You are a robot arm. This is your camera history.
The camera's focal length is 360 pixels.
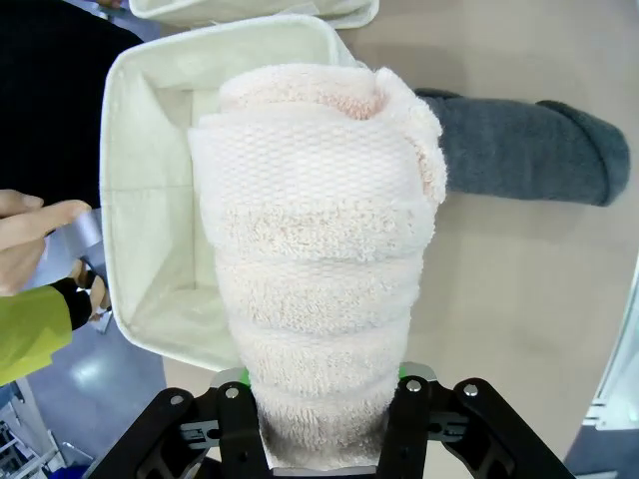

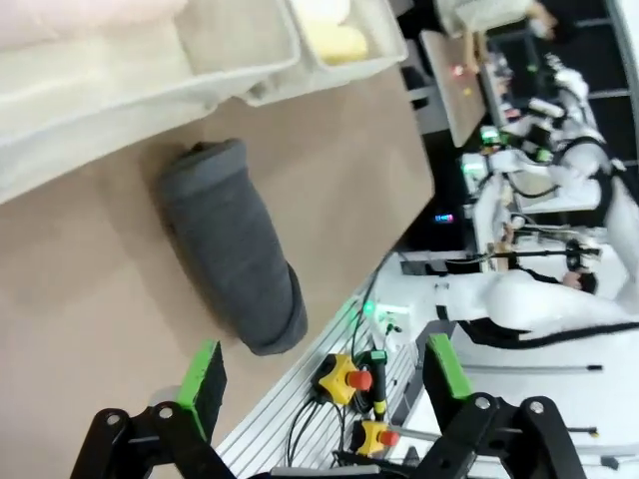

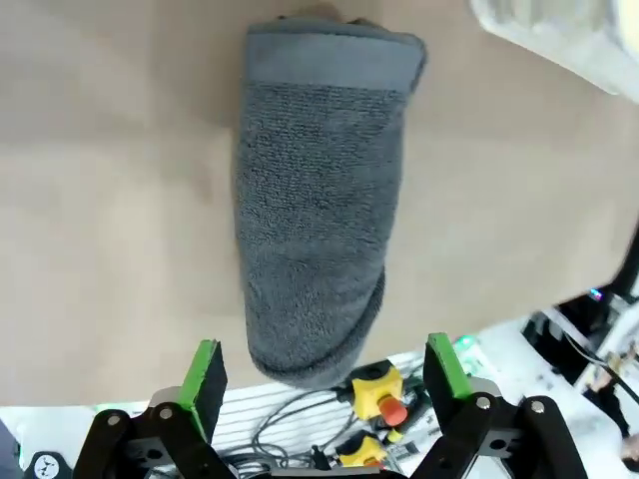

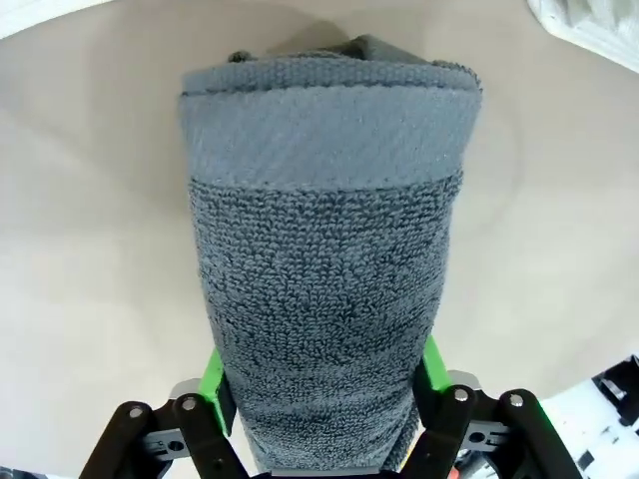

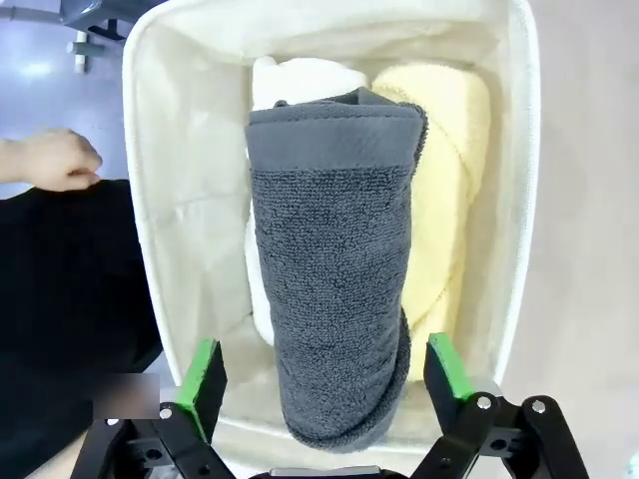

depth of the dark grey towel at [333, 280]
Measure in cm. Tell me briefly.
Somewhere near 15.7 cm.

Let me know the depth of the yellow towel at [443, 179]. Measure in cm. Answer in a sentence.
I'd say 20.1 cm.

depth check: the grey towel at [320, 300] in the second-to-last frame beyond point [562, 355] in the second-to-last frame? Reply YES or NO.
NO.

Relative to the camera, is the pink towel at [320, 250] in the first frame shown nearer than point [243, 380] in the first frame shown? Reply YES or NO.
YES.

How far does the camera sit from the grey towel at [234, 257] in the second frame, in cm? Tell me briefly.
About 30.7 cm.

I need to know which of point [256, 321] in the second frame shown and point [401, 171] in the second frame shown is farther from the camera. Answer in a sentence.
That's point [401, 171] in the second frame shown.

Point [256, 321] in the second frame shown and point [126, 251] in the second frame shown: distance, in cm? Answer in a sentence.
I get 13.3 cm.

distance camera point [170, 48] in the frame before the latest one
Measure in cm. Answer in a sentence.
I'd say 11.6 cm.

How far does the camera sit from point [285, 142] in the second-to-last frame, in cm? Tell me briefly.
Roughly 7.1 cm from the viewpoint.

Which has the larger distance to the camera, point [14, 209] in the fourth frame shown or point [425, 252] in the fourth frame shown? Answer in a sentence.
Point [14, 209] in the fourth frame shown sits farther back.

